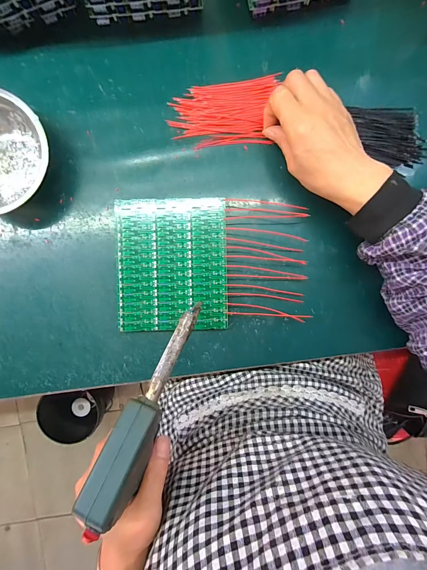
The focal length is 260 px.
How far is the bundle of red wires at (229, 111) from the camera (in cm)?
30.7
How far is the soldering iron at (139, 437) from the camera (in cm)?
23.0
